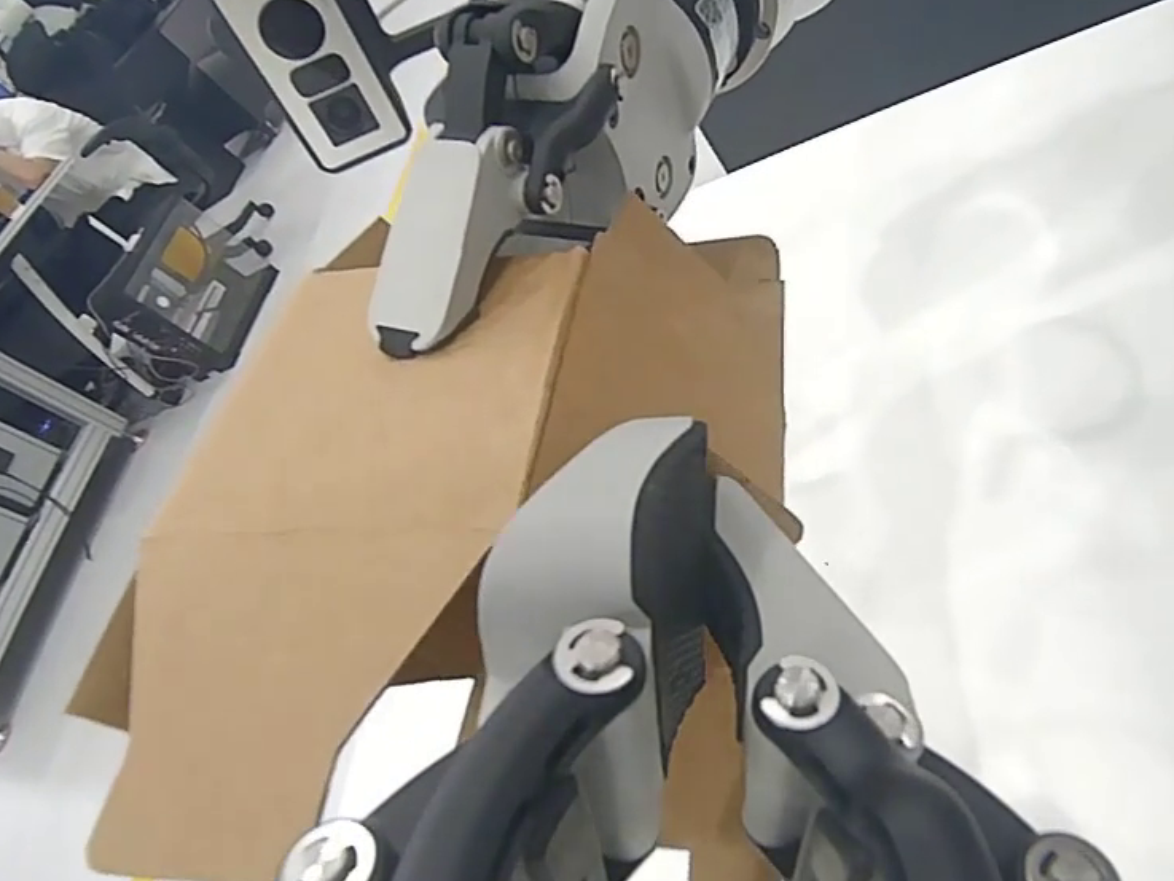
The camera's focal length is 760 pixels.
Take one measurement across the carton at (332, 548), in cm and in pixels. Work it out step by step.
Real size ≈ 20.6 cm
Endpoints: (81, 716), (774, 254)
Size in pixels = √((774 − 81)² + (716 − 254)²) = 833 px
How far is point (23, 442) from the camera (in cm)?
248.9
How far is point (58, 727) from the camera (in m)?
2.118
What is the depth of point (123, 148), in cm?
272.7
